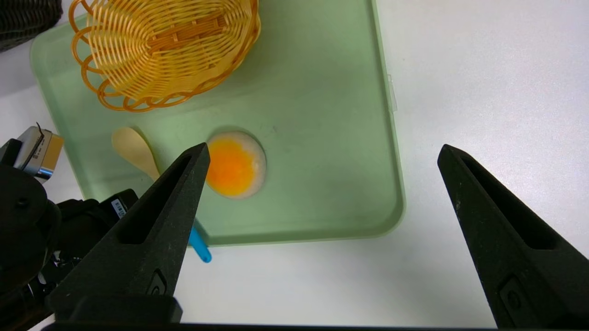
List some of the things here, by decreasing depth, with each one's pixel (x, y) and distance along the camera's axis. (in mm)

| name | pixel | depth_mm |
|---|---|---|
| wooden spoon | [126, 141] | 336 |
| yellow wicker basket | [136, 55] | 289 |
| green tray | [313, 88] | 267 |

